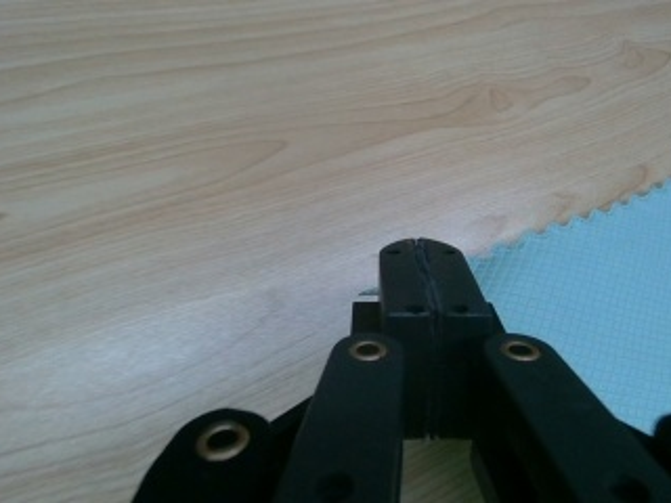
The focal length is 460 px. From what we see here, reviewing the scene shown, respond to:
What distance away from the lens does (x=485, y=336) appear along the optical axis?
0.080 m

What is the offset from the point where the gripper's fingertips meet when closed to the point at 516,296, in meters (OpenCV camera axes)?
(0.046, 0.010, 0.048)

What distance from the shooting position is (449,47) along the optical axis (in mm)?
224

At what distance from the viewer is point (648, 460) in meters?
0.048

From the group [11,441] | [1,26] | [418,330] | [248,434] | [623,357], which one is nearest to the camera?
[248,434]

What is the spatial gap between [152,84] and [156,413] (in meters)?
0.131

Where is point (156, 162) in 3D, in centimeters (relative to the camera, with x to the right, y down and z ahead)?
(-6.6, -3.3, 17.3)

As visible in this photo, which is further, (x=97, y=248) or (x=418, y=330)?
(x=97, y=248)

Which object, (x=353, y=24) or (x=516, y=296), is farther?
(x=353, y=24)

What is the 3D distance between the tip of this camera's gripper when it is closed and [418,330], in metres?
0.032

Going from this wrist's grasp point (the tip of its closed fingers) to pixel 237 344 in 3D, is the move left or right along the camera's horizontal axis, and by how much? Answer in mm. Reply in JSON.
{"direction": "left", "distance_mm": 49}

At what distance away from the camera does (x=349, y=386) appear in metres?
0.065

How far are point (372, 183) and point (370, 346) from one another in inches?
4.37

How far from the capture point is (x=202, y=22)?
0.212 meters

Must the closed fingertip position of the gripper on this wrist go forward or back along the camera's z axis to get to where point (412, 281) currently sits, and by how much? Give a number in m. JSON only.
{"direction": "back", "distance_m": 0.020}

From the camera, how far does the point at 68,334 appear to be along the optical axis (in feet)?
0.459

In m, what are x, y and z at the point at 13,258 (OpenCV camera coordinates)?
(-0.101, 0.002, 0.149)

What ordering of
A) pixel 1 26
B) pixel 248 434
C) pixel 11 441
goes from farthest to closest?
pixel 1 26 → pixel 11 441 → pixel 248 434

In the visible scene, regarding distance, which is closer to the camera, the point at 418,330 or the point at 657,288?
the point at 418,330

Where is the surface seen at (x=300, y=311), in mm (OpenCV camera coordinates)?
(-11, 20, 150)

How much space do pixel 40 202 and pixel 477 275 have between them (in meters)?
0.153

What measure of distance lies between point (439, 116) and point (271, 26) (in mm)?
91

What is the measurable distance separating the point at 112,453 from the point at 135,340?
0.103 ft

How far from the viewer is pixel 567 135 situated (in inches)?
7.97

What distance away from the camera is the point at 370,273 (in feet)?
0.521

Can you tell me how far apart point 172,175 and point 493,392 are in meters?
0.142

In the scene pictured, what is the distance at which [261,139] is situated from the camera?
0.600 feet
